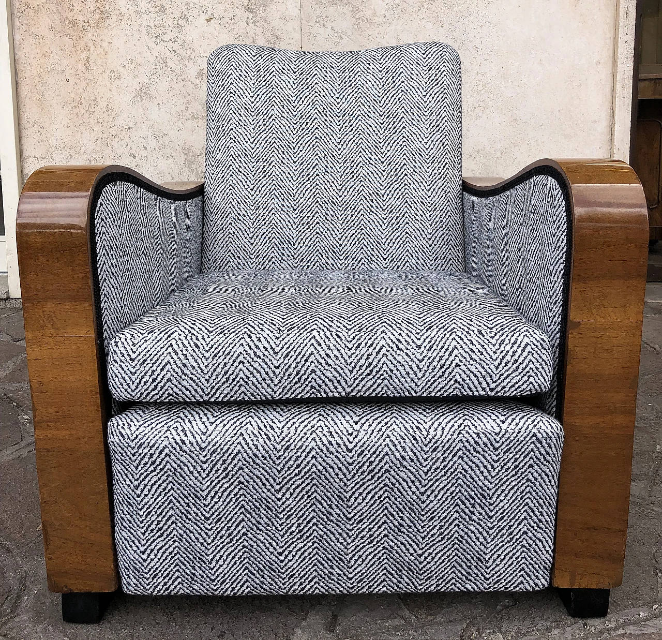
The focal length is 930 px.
Q: the upholstered armchair at (x=332, y=348) further from lens than the spot at pixel (x=380, y=152)
Return a boolean.
A: False
Q: how much deeper in the frame is the chair back cushion at (x=333, y=160) than the walnut wood armrest at (x=596, y=365)
Use m. Round it.
A: 0.54
Q: The black ebonized foot at (x=84, y=607) is how far from the camera in m? Round it.
A: 1.19
Q: Report the depth value at the spot at pixel (x=455, y=369). Use m. Round it.
A: 1.12
Q: Who's farther from the camera here, the spot at pixel (x=470, y=454) or the spot at pixel (x=336, y=236)?
A: spot at pixel (x=336, y=236)
